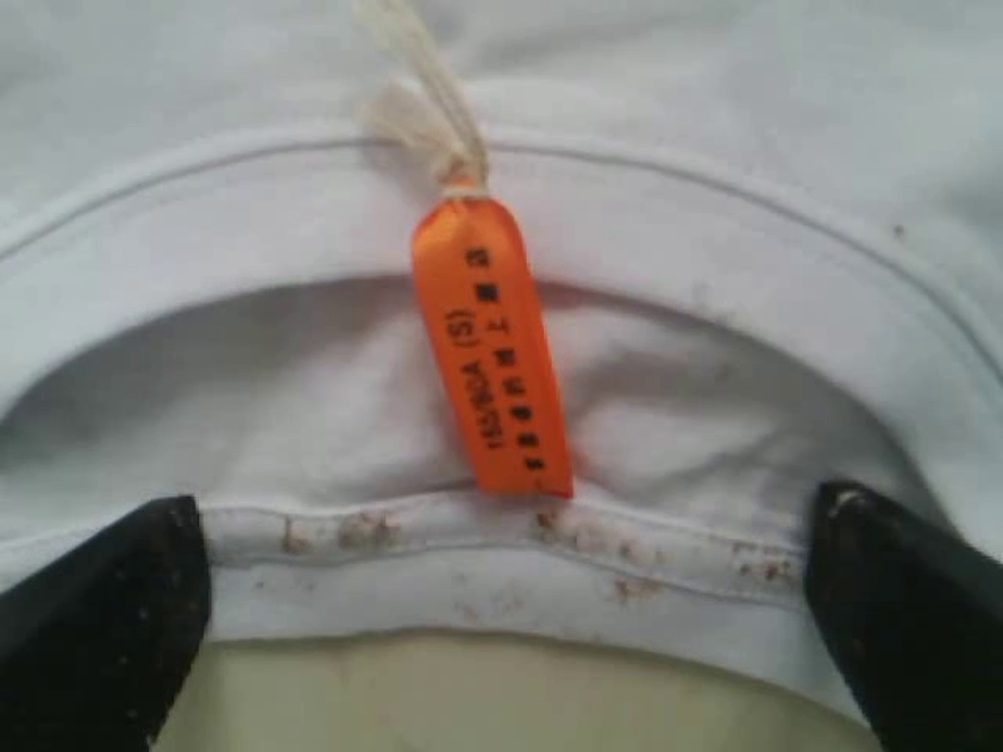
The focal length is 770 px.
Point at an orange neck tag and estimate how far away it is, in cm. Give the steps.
Location: (478, 298)
Endpoints: (439, 367), (546, 338)
Size in the image = √((546 - 439)² + (367 - 338)²) = 111 px
True size ≈ 1.5 cm
Distance from the camera = focal length × true size / size in the image = 770 × 1.5 / 111 = 10.4 cm
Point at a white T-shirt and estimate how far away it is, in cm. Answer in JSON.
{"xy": [749, 188], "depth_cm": 10.2}
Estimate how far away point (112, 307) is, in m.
0.104
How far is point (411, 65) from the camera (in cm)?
9.9
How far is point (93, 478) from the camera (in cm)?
11.9
